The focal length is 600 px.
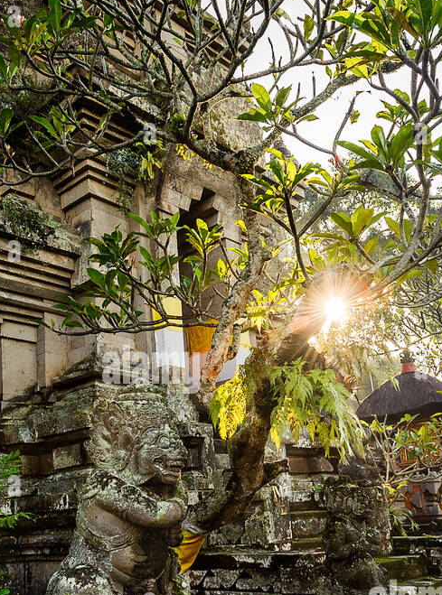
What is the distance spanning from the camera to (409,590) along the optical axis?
468cm

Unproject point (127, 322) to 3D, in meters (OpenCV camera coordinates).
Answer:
(-0.75, 0.21, 4.81)

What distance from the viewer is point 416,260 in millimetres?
3372

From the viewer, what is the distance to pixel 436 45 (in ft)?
10.2

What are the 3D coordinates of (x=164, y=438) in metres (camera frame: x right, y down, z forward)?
(-0.22, 0.55, 2.30)

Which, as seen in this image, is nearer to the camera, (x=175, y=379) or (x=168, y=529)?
(x=168, y=529)

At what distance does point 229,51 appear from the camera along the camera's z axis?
431 cm

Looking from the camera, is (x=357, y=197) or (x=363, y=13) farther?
(x=357, y=197)

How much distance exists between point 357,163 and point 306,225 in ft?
1.72

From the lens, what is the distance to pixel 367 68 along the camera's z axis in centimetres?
392

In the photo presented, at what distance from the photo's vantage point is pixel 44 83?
24.3 ft

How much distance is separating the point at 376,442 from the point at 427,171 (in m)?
6.61

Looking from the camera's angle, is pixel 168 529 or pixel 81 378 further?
pixel 81 378

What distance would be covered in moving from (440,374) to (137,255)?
17.6 feet

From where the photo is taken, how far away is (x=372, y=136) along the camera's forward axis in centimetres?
302

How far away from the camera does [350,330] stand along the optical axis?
485 centimetres

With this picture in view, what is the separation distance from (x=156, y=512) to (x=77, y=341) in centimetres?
474

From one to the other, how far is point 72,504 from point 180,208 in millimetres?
4254

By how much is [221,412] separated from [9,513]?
2.38m

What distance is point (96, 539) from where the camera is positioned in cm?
218

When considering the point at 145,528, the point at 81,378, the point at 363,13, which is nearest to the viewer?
the point at 145,528

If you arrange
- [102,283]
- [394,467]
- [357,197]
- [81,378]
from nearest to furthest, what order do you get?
[102,283]
[81,378]
[394,467]
[357,197]

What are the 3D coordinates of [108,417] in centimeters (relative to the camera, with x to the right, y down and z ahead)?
(-45, 48, 236)
